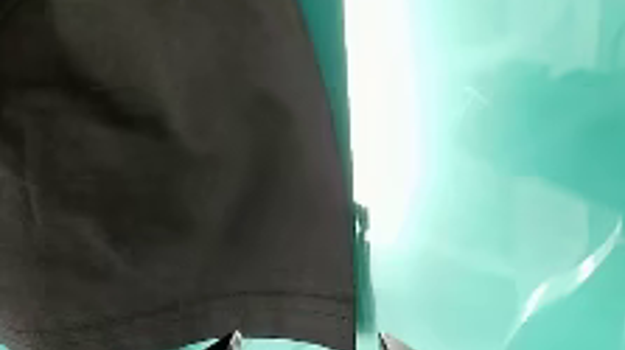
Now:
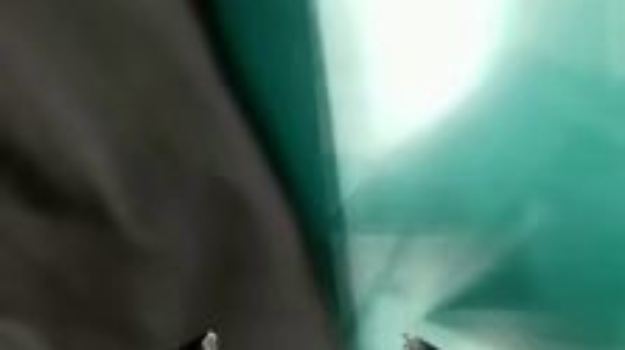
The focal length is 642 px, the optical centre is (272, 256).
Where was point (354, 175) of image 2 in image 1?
[362, 88]
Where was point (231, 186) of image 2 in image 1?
[266, 101]
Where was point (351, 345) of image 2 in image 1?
[351, 238]
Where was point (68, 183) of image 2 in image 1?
[127, 109]
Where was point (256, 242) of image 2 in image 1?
[282, 148]
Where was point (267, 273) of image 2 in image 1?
[289, 175]
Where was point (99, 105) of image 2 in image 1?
[164, 40]
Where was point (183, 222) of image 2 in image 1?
[223, 137]
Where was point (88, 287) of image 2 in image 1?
[131, 202]
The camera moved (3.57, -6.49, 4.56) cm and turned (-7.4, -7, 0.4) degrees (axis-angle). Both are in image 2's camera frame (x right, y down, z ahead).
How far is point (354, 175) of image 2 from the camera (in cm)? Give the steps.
Same point in image 1: (362, 88)
Lens distortion: small
With the camera's turn undone = (362, 88) rotated by (7.4, 7, -0.4) degrees = (448, -11)
Parallax in y = -11 - 175 = -186 px
Pixels from centre = -11 - 256 = -267 px
Depth = (focal length × move down - pixels from centre × move ahead) / parallax = (642 × (-6.49) - (-267) × 4.56) / (-186) = (-4166.58 - (-1217.52)) / (-186) = -2949.06 / (-186) = 15.9 cm
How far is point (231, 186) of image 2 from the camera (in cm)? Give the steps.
Same point in image 1: (266, 101)
Lens distortion: small
With the camera's turn undone = (266, 101) rotated by (7.4, 7, -0.4) degrees = (345, 8)
Parallax in y = 8 - 186 = -178 px
Pixels from centre = 8 - 256 = -248 px
Depth = (focal length × move down - pixels from centre × move ahead) / parallax = (642 × (-6.49) - (-248) × 4.56) / (-178) = (-4166.58 - (-1130.88)) / (-178) = -3035.7 / (-178) = 17.1 cm
